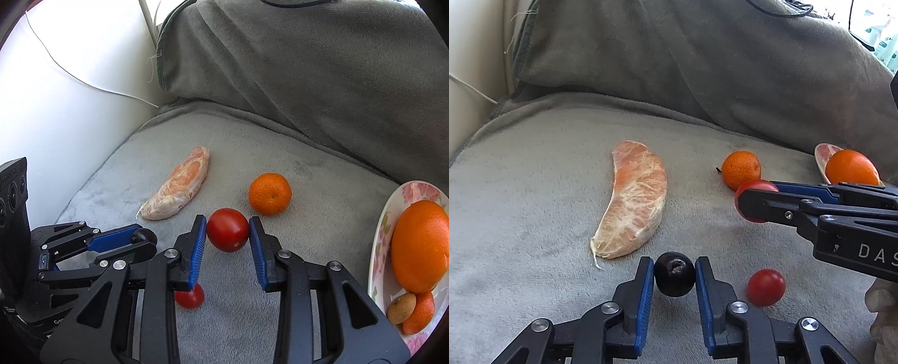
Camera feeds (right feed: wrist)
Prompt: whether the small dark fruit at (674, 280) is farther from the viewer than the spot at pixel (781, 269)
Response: no

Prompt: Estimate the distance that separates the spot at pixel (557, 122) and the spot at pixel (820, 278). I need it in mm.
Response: 294 millimetres

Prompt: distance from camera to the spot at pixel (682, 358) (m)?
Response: 0.097 metres

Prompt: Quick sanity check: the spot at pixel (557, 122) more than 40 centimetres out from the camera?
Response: no

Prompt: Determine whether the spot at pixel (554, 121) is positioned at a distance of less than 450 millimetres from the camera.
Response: yes

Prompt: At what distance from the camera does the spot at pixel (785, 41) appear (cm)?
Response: 19.1 centimetres

